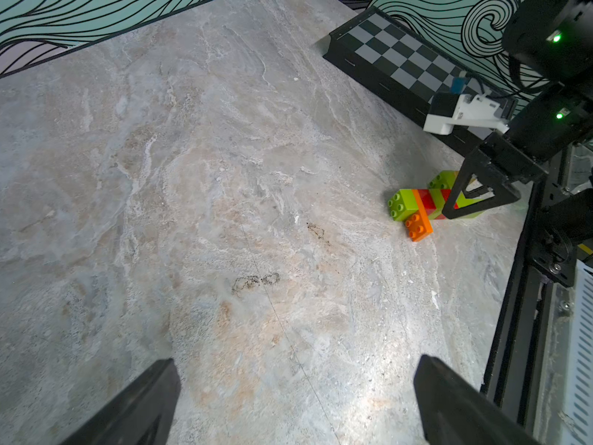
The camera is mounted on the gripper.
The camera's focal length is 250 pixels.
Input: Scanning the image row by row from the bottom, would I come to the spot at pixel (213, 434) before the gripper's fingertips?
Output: yep
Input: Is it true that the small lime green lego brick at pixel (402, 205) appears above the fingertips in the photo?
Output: yep
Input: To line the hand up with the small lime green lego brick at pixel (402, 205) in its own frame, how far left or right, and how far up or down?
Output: 0.148 m right, 0.043 m down
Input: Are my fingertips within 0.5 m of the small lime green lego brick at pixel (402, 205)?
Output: yep
